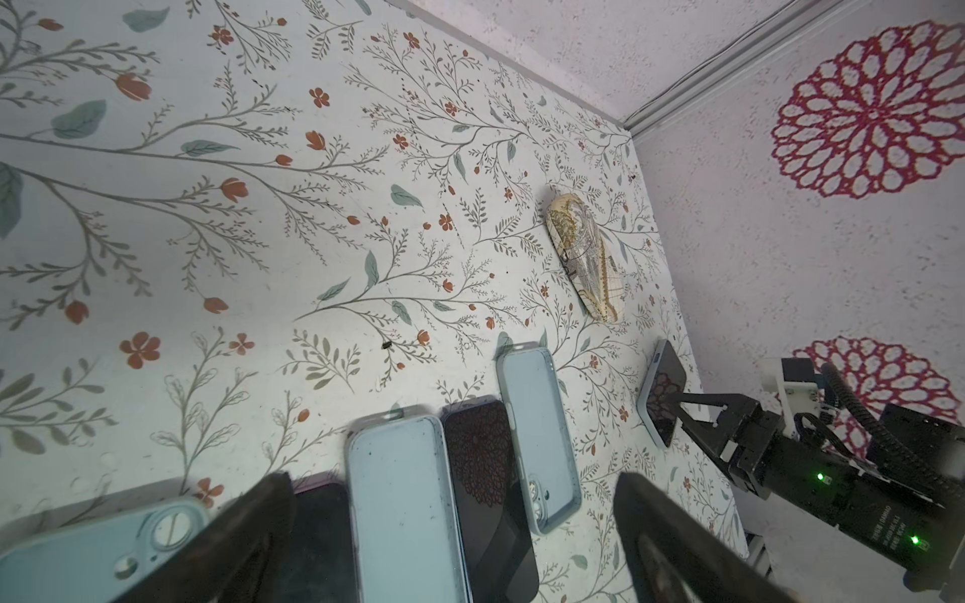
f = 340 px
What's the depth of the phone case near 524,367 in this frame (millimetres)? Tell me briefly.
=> 329 millimetres or so.
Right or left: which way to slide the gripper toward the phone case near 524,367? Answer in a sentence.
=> That's right.
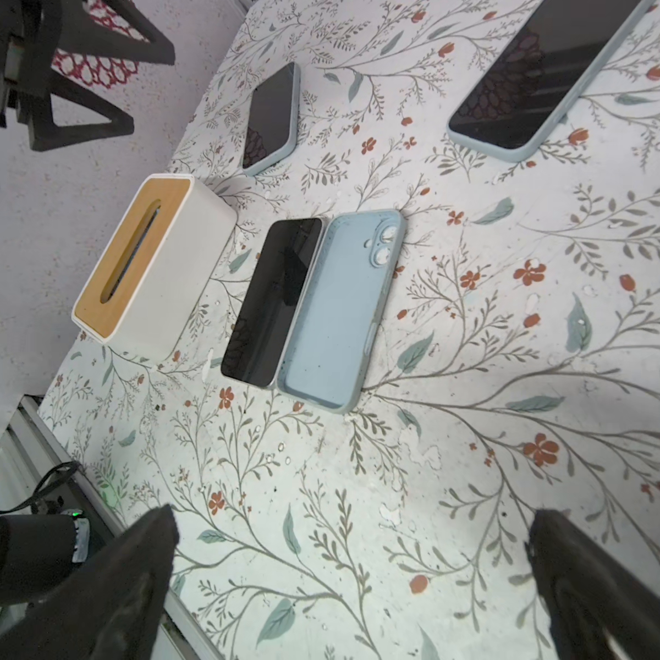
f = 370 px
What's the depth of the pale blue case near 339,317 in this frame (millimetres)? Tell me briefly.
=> 289 millimetres or so.
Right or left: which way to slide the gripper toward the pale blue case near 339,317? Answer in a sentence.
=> That's left.
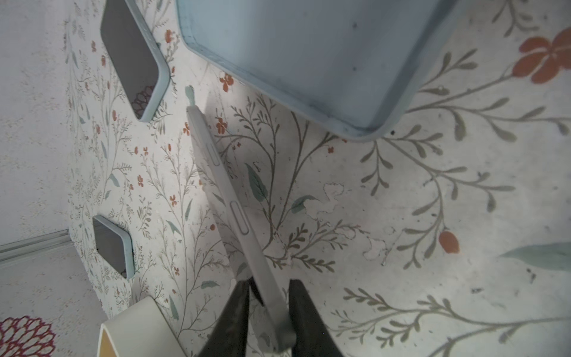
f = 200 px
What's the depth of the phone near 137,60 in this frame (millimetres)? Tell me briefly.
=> 212 millimetres or so.
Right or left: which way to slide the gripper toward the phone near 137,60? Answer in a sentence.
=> That's left.
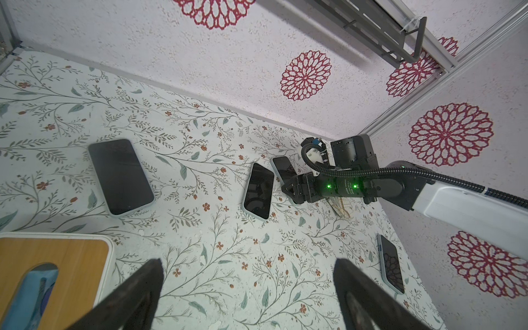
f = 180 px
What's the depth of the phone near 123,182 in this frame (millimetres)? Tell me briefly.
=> 333 millimetres or so.
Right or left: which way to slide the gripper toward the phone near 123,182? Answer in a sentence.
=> That's left.
